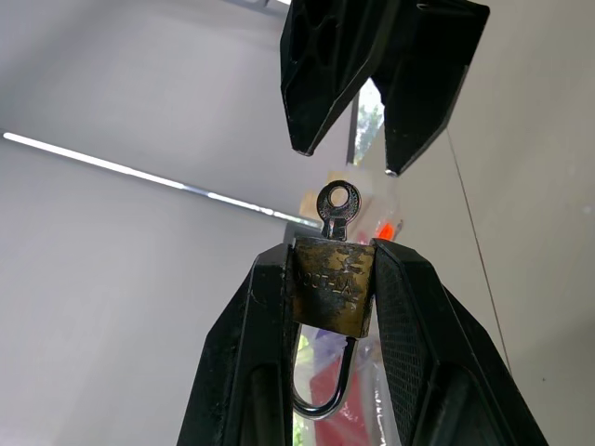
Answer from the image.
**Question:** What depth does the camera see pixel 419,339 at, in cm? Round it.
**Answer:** 6 centimeters or so.

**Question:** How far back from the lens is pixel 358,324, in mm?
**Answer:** I'd say 99 millimeters.

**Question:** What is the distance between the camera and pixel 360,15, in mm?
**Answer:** Estimated at 89 millimeters.

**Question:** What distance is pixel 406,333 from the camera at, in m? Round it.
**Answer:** Depth: 0.07 meters.

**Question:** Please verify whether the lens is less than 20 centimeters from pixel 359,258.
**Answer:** Yes

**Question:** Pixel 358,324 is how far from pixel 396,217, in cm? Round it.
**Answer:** Somewhere around 41 centimeters.

